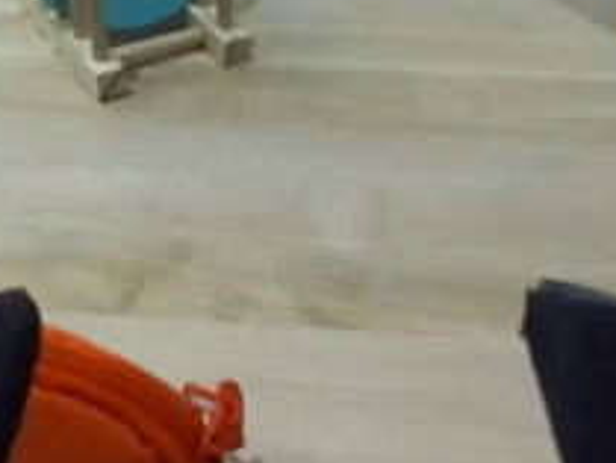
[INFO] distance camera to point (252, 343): 394 mm
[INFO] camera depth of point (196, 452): 290 mm
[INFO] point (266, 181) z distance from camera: 469 mm
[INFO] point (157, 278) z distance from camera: 419 mm
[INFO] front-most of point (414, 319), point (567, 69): point (414, 319)
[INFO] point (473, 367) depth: 387 mm
